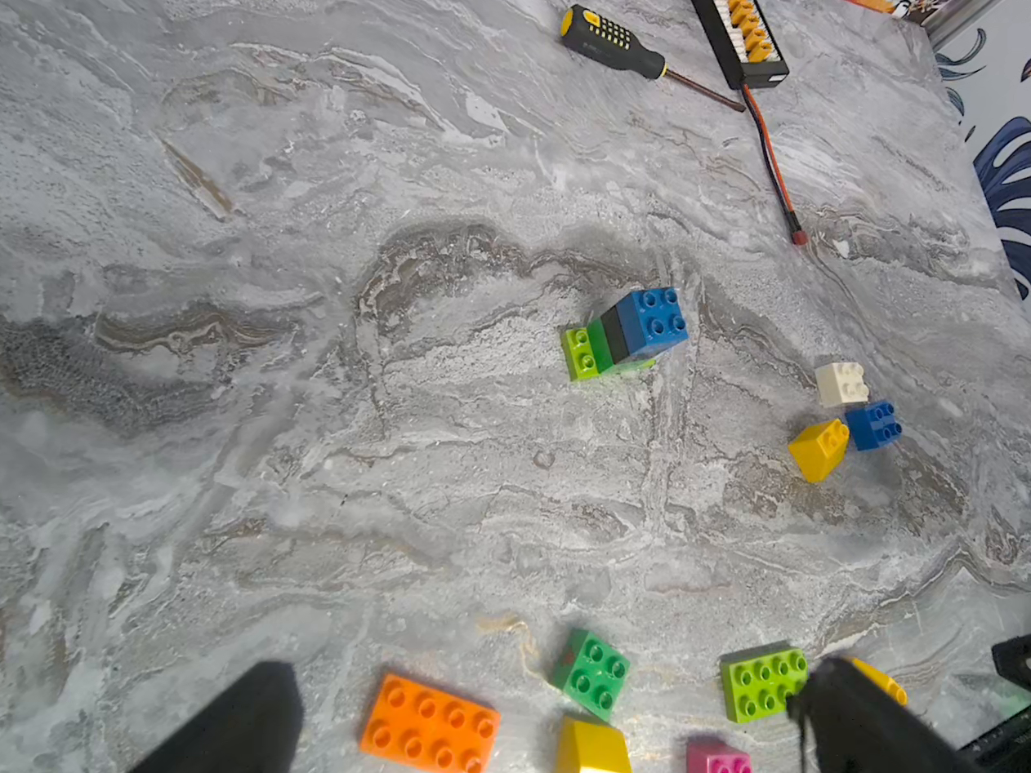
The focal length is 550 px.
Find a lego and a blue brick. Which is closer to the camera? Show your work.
Lego: at (434, 732), depth ≈ 27.0 cm
Blue brick: at (652, 321), depth ≈ 31.8 cm
Depths: 27.0 < 31.8
Closer to the camera: lego
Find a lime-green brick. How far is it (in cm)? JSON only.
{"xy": [766, 678], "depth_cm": 35.2}
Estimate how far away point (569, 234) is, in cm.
39.3
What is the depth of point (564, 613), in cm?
32.1
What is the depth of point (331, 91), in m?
0.345
